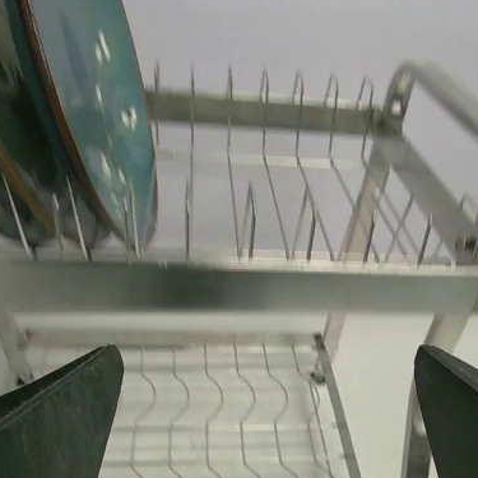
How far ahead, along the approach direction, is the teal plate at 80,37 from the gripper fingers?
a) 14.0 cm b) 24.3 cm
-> b
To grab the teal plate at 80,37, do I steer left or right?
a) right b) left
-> b
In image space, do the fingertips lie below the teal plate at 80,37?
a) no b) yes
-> b
